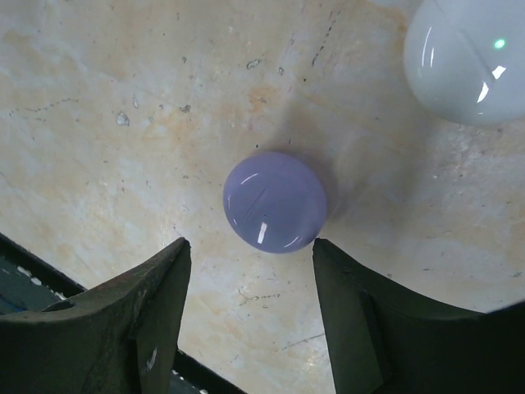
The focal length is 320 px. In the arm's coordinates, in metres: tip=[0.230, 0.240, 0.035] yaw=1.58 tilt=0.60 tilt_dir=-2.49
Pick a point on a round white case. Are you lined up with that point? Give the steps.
Round white case: pixel (467, 61)
Spot straight below the gripper: (255, 242)
Gap right in the picture ≈ 0.068 m
Gap up in the picture ≈ 0.078 m
Picture right, in the arm's axes = (cos(yaw), sin(yaw)) = (cos(1.58), sin(1.58)) = (-0.009, 1.000)
Picture up, in the arm's axes = (-sin(yaw), cos(yaw)) = (-1.000, -0.009)
Move = gap right · picture right + gap up · picture up = 0.068 · (-0.009, 1.000) + 0.078 · (-1.000, -0.009) = (-0.079, 0.067) m
Goal = tip + move = (0.230, 0.240) + (-0.079, 0.067) = (0.151, 0.307) m
Distance to move = √((-0.079)² + 0.067²) = 0.104 m
Lined up (within 0.02 m)? 0.104 ≥ 0.02, so no
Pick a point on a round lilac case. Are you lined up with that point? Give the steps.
Round lilac case: pixel (275, 202)
Spot straight below the gripper: (255, 242)
Gap right in the picture ≈ 0.008 m
Gap up in the picture ≈ 0.021 m
Picture right, in the arm's axes = (cos(yaw), sin(yaw)) = (cos(1.58), sin(1.58)) = (-0.009, 1.000)
Picture up, in the arm's axes = (-sin(yaw), cos(yaw)) = (-1.000, -0.009)
Move = gap right · picture right + gap up · picture up = 0.008 · (-0.009, 1.000) + 0.021 · (-1.000, -0.009) = (-0.021, 0.008) m
Goal = tip + move = (0.230, 0.240) + (-0.021, 0.008) = (0.209, 0.248) m
Distance to move = √((-0.021)² + 0.008²) = 0.022 m
Lined up (within 0.02 m)? 0.022 ≥ 0.02, so no
